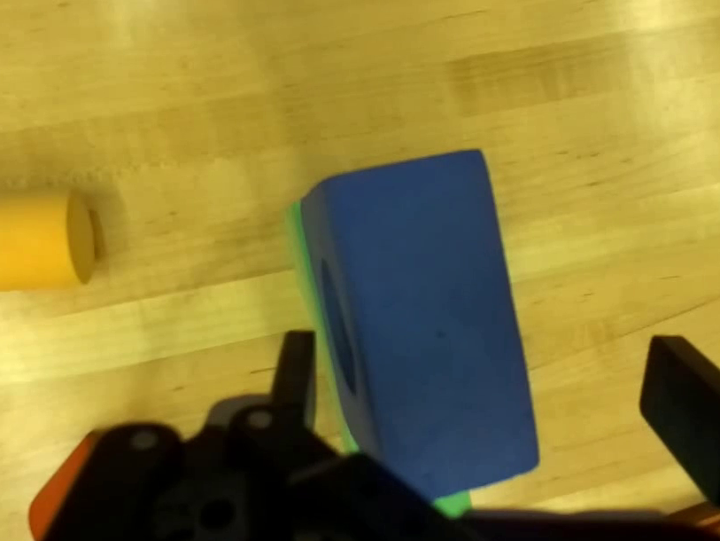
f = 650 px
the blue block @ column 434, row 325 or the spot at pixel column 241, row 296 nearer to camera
blue block @ column 434, row 325
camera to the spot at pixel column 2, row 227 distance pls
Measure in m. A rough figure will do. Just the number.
0.23
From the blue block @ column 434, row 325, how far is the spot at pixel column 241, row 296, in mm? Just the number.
158
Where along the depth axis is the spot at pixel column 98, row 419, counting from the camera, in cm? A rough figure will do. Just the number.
28
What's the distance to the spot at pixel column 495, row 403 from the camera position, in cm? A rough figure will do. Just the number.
14
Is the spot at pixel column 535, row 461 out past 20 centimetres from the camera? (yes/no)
No
